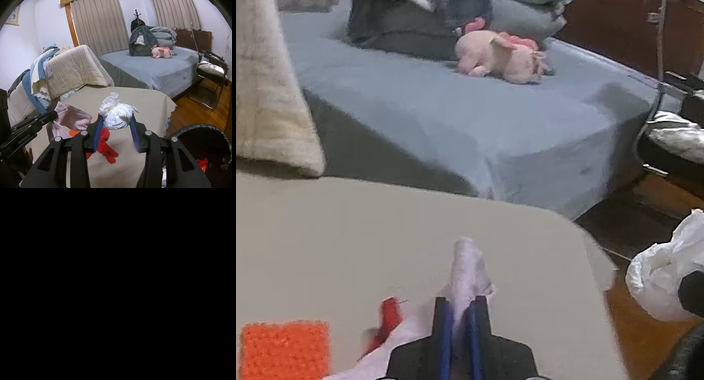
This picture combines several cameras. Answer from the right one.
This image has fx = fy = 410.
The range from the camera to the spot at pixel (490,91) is 44.8 inches.
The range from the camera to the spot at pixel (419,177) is 30.5 inches.
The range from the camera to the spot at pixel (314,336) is 11.1 inches.
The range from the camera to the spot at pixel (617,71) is 79.0 inches.
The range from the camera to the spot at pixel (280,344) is 10.3 inches.
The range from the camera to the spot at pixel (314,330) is 11.3 inches.
